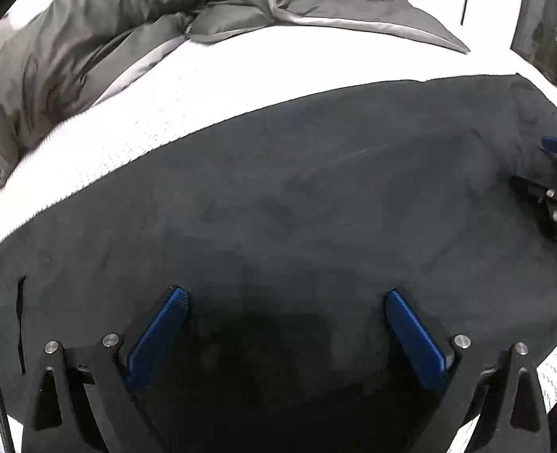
Point (223, 406) or point (142, 242), which one's closer?
point (223, 406)
Point (203, 20) or point (141, 263), which one's closer?
point (141, 263)
Point (105, 98) or point (228, 386), which one's closer?
point (228, 386)
Please report the distance between the lens and point (209, 242). Measure in centimeters.
15.9
